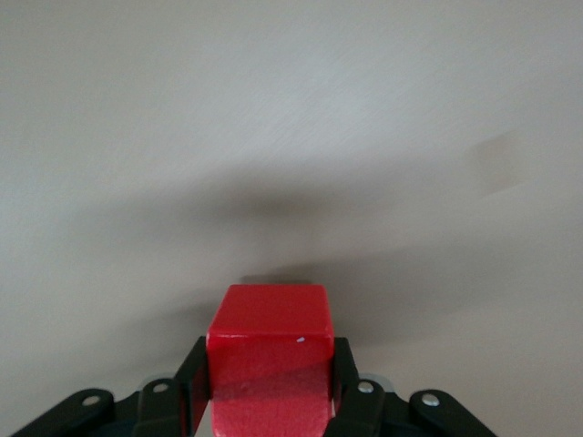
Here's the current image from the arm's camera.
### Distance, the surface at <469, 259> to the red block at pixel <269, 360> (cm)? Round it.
roughly 13 centimetres

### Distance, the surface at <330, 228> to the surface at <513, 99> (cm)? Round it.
roughly 12 centimetres

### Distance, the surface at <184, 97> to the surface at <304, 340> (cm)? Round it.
roughly 14 centimetres

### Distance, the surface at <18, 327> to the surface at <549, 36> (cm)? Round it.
roughly 34 centimetres

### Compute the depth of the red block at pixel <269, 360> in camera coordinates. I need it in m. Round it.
About 0.14 metres from the camera.

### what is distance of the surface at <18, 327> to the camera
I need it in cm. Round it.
I'd estimate 21 centimetres.

